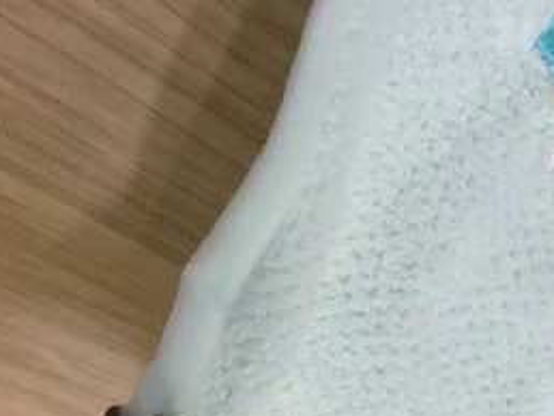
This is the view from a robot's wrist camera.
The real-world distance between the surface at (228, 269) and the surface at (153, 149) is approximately 2.9 centimeters.
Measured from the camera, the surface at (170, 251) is 17.0 centimeters away.
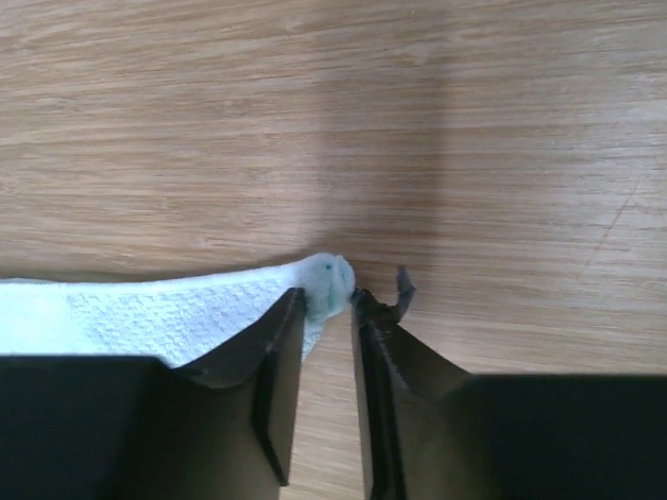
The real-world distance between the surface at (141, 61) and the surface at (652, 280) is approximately 17.5 centimeters.
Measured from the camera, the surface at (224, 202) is 15.4 centimeters away.
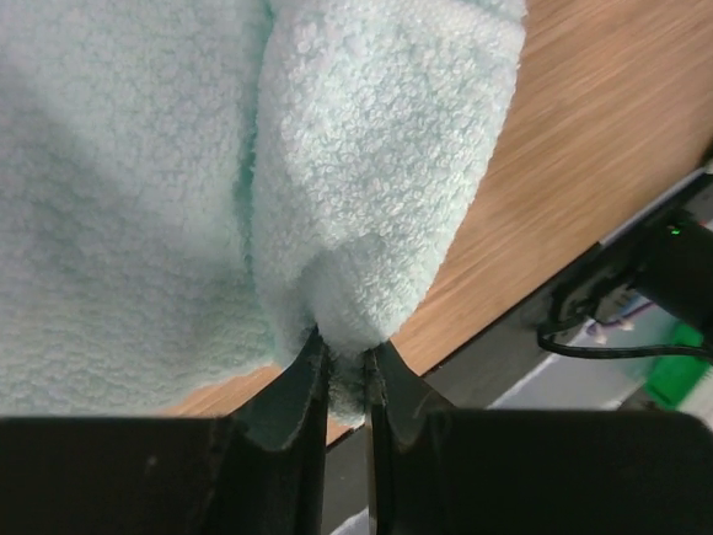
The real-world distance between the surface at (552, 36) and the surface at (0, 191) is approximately 16.8 centimeters.
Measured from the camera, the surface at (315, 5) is 8.2 centimeters away.
